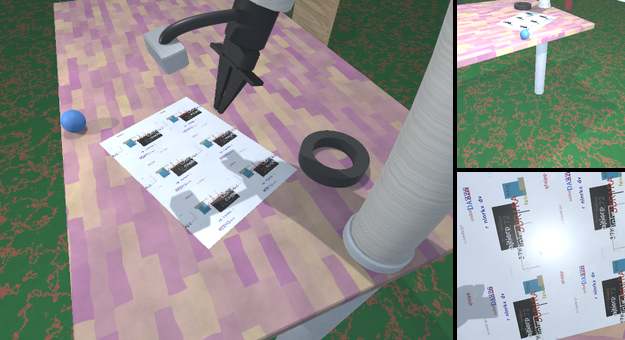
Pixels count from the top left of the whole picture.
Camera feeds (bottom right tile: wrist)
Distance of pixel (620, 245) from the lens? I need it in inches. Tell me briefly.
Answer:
About 8.8 inches.
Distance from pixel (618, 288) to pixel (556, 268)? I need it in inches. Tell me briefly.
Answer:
Best guess: 3.0 inches.
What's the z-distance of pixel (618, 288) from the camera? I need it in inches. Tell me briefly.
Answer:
Somewhere near 9.1 inches.
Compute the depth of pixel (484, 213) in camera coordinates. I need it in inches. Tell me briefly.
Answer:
About 7.5 inches from the camera.
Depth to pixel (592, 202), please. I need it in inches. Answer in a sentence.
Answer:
Pixel (592, 202) sits about 8.3 inches away.
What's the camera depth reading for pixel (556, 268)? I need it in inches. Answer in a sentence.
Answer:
I'd estimate 8.4 inches.
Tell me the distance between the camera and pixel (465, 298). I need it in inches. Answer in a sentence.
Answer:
Pixel (465, 298) sits about 7.8 inches away.
